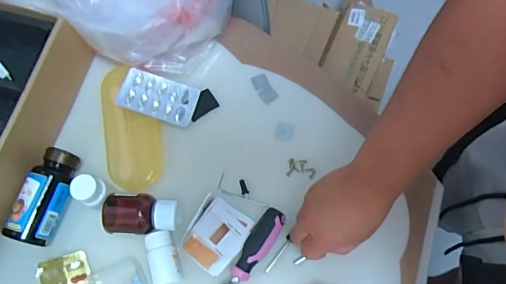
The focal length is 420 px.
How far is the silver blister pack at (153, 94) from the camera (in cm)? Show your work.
Endpoints: (120, 85), (195, 109)
Real size ≈ 9.9 cm
Size in the image = √((195 - 120)² + (109 - 85)²) = 79 px
Depth = focal length · real size / size in the image = 420 · 9.9 / 79 = 52.6 cm
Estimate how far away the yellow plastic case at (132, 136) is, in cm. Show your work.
Endpoints: (125, 65), (138, 191)
Real size ≈ 15.6 cm
Size in the image = √((138 - 125)² + (191 - 65)²) = 127 px
Depth = focal length · real size / size in the image = 420 · 15.6 / 127 = 51.6 cm
